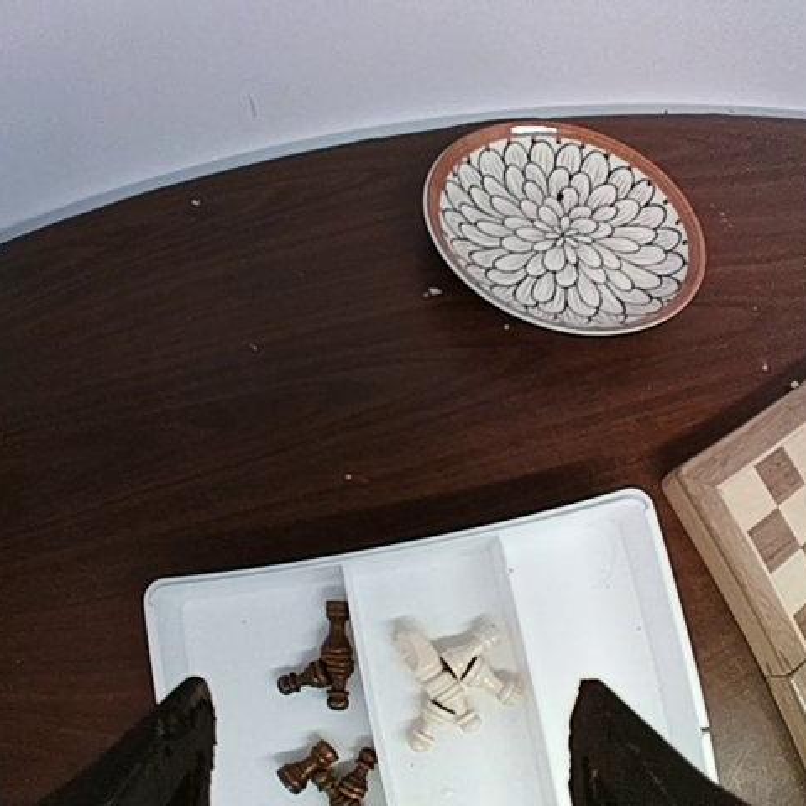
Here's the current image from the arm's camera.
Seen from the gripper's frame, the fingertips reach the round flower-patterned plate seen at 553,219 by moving 11.9 cm right, 6.1 cm up and 35.9 cm forward.
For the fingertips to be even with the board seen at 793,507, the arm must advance 17.6 cm.
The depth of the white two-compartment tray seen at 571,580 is 29.6 cm.
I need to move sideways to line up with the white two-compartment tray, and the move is 10.0 cm right.
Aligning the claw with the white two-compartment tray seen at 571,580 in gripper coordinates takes 10.0 cm right and 11.7 cm down.
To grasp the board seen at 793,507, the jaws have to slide right.
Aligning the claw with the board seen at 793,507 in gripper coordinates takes 24.7 cm right and 8.0 cm down.
